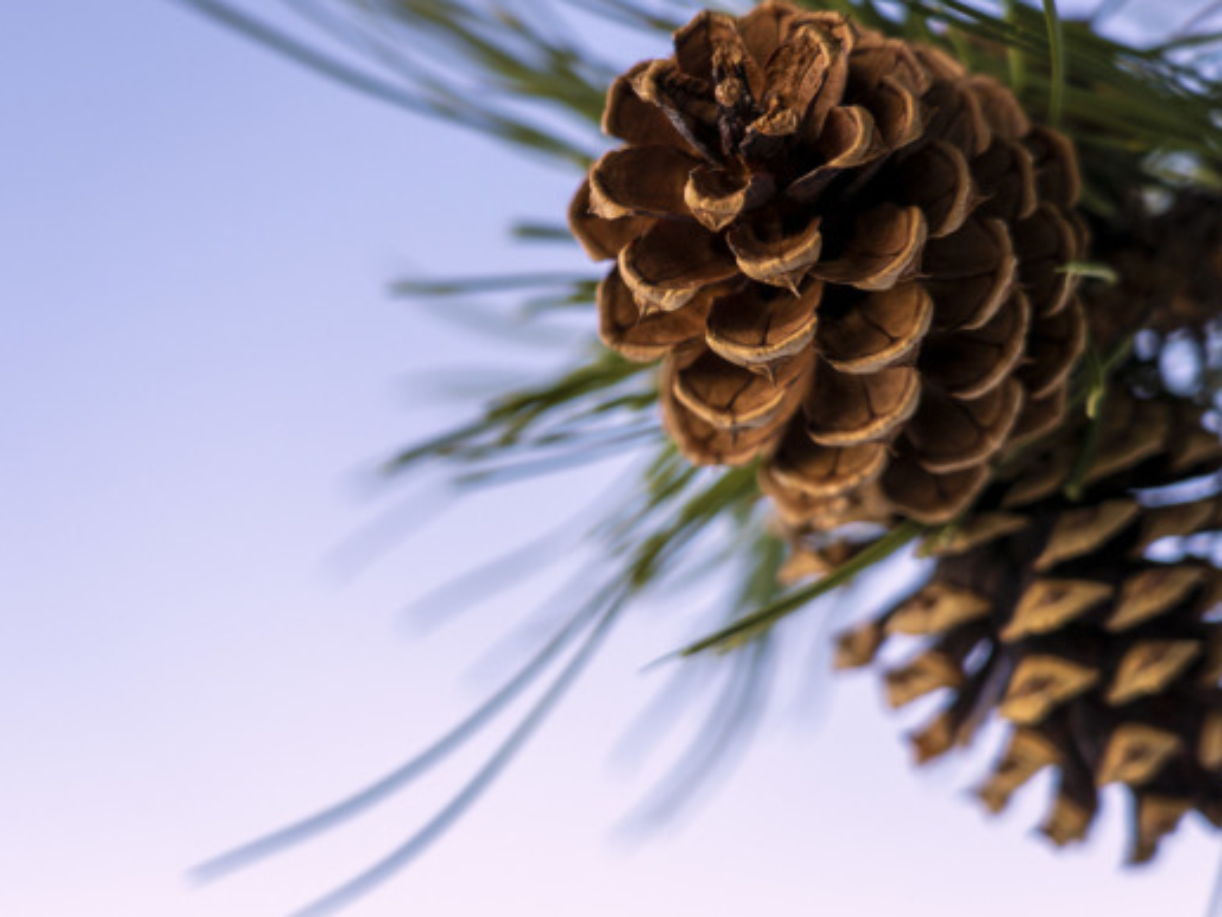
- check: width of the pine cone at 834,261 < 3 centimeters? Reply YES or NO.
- NO
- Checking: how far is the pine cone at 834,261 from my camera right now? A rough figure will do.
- Maybe 22 centimeters.
